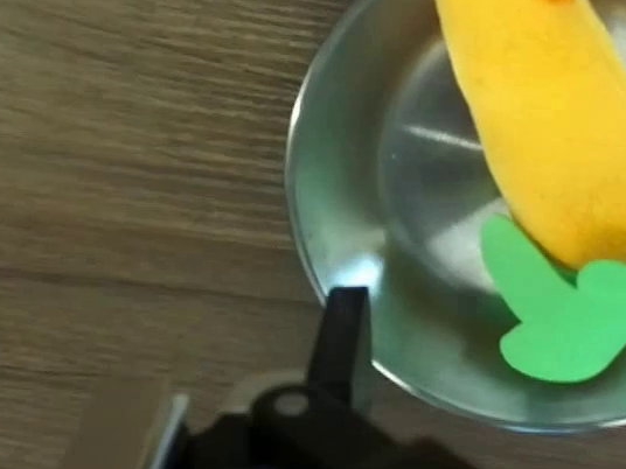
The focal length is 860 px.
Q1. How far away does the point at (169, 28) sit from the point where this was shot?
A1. approximately 242 millimetres

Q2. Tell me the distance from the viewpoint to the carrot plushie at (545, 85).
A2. approximately 171 millimetres

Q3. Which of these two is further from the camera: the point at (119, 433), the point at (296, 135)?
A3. the point at (296, 135)

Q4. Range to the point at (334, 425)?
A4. approximately 111 millimetres

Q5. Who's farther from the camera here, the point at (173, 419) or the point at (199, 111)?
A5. the point at (199, 111)

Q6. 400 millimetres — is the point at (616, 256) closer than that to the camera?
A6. yes

